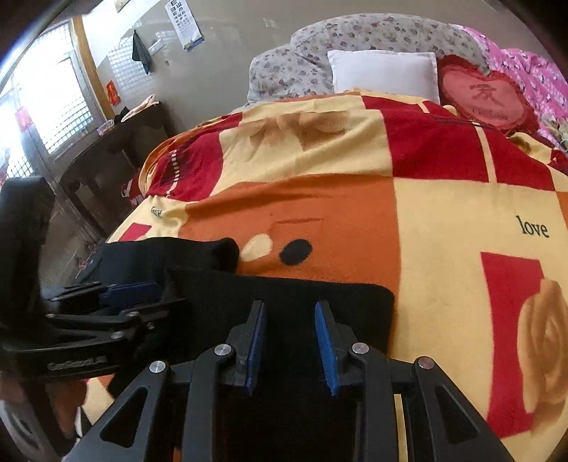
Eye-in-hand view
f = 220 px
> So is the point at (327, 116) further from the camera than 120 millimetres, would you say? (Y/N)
Y
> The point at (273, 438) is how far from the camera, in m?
about 0.09 metres
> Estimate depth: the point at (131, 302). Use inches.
about 6 inches
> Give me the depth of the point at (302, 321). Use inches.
about 5 inches
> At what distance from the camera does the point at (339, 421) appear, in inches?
about 3 inches
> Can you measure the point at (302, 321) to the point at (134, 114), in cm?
about 184 centimetres
